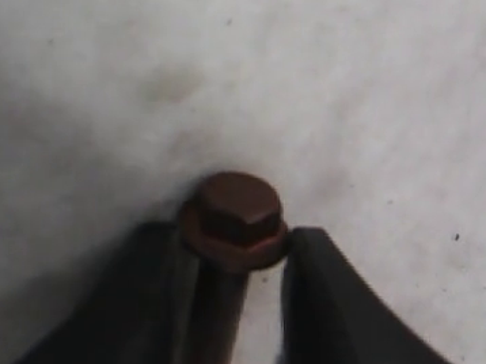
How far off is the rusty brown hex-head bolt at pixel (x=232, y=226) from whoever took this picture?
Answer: 105 millimetres
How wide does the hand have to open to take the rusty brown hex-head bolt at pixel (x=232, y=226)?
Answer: 16 millimetres
